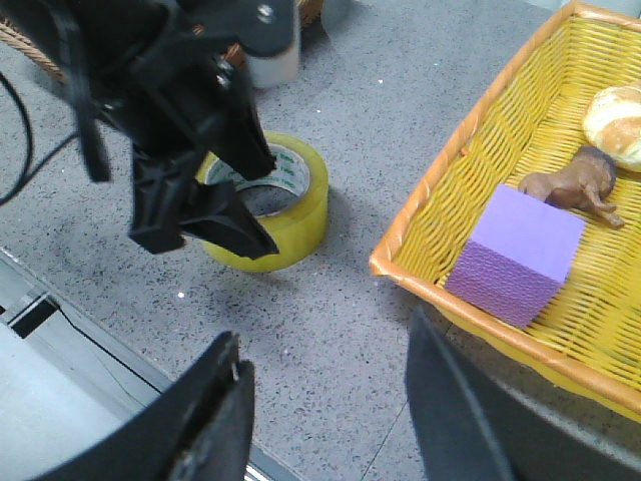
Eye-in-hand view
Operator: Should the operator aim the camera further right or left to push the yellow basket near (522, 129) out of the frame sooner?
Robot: Left
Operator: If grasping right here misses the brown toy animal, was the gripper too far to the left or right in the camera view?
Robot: Left
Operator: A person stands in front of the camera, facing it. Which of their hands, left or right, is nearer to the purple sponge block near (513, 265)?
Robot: Left
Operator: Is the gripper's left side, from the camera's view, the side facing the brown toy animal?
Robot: No
